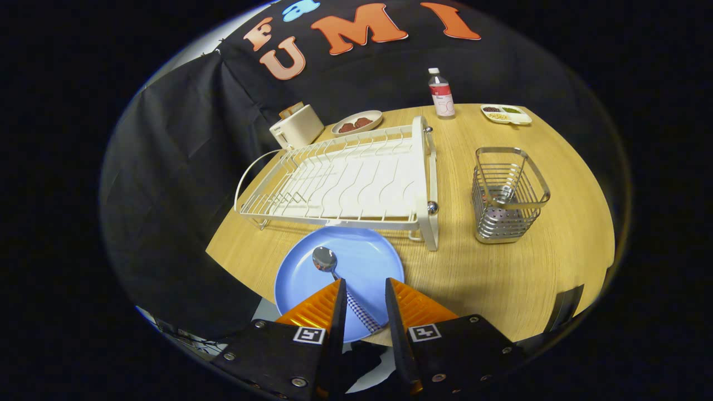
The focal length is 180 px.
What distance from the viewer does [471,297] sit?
158 millimetres

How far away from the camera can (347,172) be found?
1.354ft

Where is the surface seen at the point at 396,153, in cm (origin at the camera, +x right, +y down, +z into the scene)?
(7.8, -14.1, 39.2)

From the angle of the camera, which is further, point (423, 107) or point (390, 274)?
point (423, 107)

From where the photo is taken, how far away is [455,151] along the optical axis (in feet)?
1.101

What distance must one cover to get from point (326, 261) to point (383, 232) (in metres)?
0.098

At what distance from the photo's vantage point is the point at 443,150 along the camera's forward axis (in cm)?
35.2

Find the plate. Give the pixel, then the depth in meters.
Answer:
[367,257], 0.244 meters

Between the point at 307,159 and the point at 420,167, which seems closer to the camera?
the point at 420,167

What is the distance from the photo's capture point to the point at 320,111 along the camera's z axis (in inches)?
30.34

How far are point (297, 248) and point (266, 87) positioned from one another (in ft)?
3.302

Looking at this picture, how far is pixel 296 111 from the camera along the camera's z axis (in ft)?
1.940

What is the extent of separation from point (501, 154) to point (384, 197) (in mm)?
267

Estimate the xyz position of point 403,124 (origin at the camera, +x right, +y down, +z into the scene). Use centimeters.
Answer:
(12.9, -30.0, 50.7)

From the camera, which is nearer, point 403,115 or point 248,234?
point 248,234

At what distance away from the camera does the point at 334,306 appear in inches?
3.86

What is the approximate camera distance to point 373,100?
65.1 cm

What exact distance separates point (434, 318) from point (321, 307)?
0.068 metres
